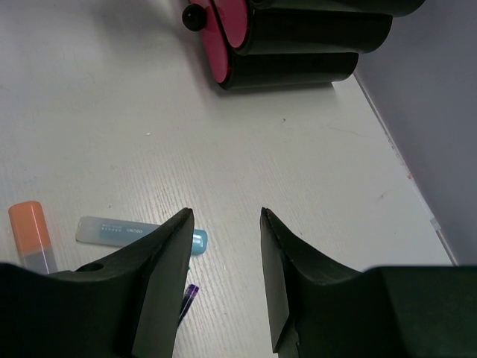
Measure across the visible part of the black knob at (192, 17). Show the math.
Actual size ~ 2.8 cm
Endpoints: (182, 17), (206, 17)
Apparent size = 206 - 182 = 24 px
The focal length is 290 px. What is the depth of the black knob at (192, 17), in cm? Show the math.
Depth = focal length * actual size / apparent size = 290 * 2.8 / 24 = 33.8 cm
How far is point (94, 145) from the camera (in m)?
0.30
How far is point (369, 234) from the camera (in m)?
0.38
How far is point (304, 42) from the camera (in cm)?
31.0
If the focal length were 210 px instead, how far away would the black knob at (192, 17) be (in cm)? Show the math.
Depth = focal length * actual size / apparent size = 210 * 2.8 / 24 = 24.5 cm
